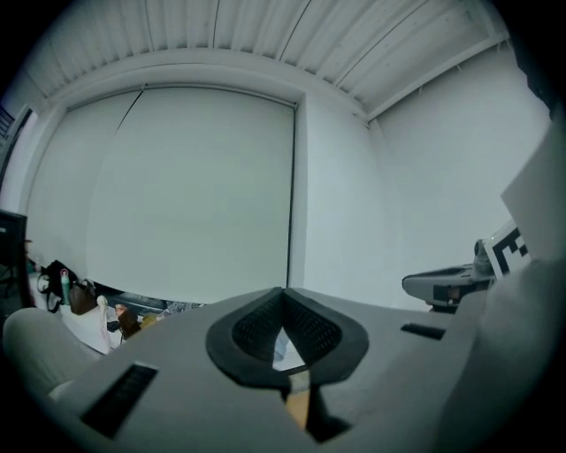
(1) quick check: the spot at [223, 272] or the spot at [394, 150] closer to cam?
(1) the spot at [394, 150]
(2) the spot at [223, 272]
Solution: 2
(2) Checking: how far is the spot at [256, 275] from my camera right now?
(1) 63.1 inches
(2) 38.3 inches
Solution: 2
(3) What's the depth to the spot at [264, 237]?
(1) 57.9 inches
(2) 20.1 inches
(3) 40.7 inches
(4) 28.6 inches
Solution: 3
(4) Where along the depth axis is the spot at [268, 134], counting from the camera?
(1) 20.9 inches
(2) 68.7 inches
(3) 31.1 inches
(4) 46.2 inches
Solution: 4
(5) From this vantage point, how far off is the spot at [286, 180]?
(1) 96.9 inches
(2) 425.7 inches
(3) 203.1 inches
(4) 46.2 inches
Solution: 4
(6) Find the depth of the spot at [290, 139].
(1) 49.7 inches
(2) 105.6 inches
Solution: 1
